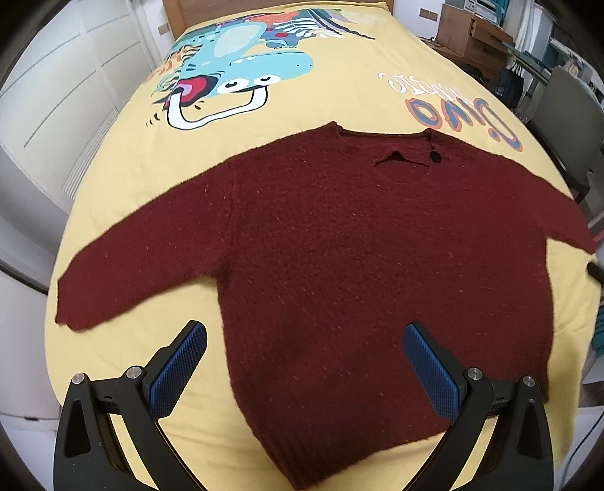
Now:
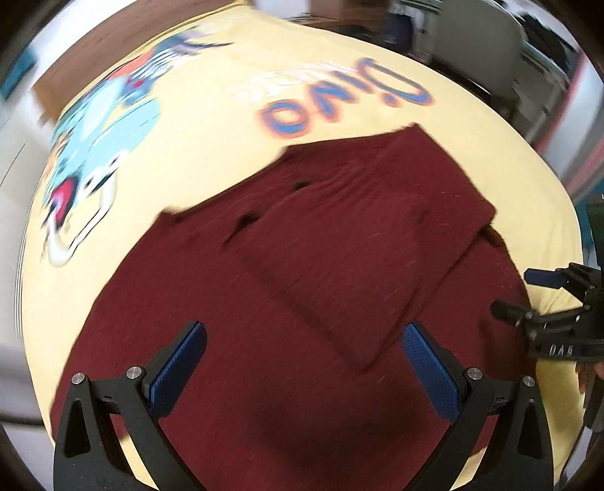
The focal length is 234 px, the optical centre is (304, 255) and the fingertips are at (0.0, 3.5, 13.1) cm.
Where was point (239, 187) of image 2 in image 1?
[392, 136]
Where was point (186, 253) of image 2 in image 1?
[344, 160]
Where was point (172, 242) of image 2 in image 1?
[334, 144]
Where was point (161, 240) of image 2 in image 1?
[325, 138]
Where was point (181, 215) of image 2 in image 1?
[343, 134]
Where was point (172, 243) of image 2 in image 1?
[334, 144]
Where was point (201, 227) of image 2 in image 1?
[359, 145]
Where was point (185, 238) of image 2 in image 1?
[345, 146]
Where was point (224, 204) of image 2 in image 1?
[378, 140]
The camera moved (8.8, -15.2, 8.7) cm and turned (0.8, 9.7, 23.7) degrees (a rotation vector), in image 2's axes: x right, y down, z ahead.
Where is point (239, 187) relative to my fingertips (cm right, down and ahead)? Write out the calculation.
Same point in image 1: (392, 136)
Lens distortion: too large to triangulate
Depth ≈ 31.3 cm
Right of the camera ≈ -9.3 cm
Down from the camera ≈ -9.5 cm
Offset = (right, down, depth) - fingertips = (-9.3, -9.5, 31.3) - (0.0, 3.5, 13.1) = (-9.3, -13.0, 18.2) cm
If I closed now, would that point be between the fingertips? no
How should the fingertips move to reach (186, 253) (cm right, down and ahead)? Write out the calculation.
Same point in image 1: (344, 160)
Lens distortion: too large to triangulate
Depth ≈ 27.9 cm
Right of the camera ≈ -15.5 cm
Down from the camera ≈ -0.2 cm
Offset = (right, down, depth) - fingertips = (-15.5, -0.2, 27.9) - (0.0, 3.5, 13.1) = (-15.5, -3.7, 14.8) cm
If I closed now, would that point be between the fingertips? no
